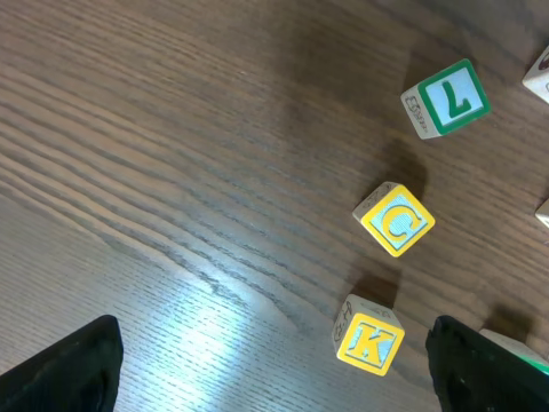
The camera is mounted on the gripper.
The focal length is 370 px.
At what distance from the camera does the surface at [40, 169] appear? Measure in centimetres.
23.6 centimetres
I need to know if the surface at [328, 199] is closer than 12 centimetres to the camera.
no
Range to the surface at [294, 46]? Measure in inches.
8.7 inches
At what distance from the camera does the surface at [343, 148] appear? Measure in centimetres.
22.5 centimetres
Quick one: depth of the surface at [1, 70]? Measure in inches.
9.1 inches
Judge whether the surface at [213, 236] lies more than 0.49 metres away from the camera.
no
